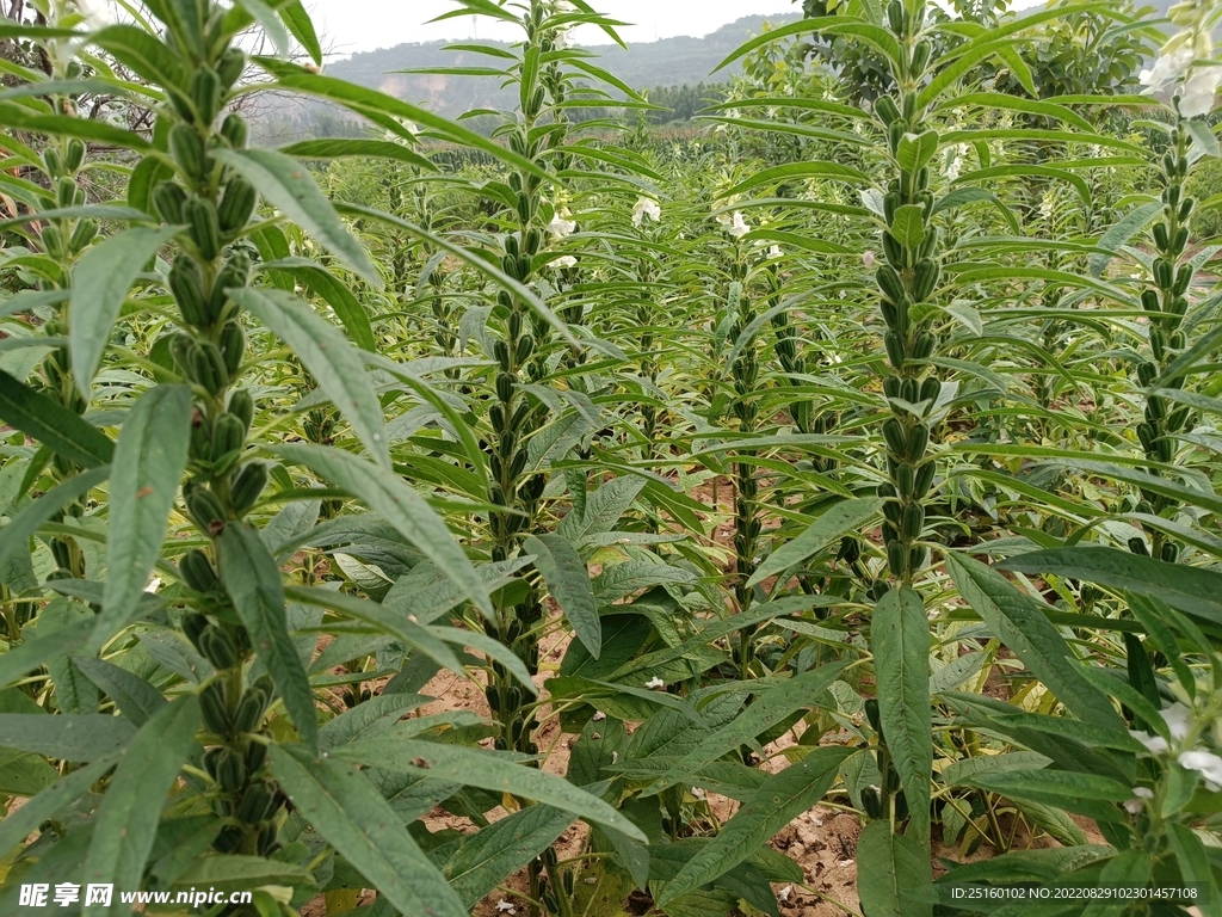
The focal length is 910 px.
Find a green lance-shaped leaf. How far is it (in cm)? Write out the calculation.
Location: (482, 775)
Edges: (337, 749), (645, 836)
Size in pixels = sqrt((645 - 337)**2 + (836 - 749)**2) = 320 px
True size ~ 13.4 cm
Distance = focal length * true size / size in pixels = 910 * 13.4 / 320 = 38.1 cm
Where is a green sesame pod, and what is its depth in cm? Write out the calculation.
Location: (190, 290)
Edges: (180, 254), (199, 326)
Size in pixels = sqrt((199 - 180)**2 + (326 - 254)**2) = 74 px
True size ~ 3.0 cm
Distance = focal length * true size / size in pixels = 910 * 3.0 / 74 = 36.9 cm
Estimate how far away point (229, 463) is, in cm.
36.2
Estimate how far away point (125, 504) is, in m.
0.289
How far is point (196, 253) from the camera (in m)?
0.357
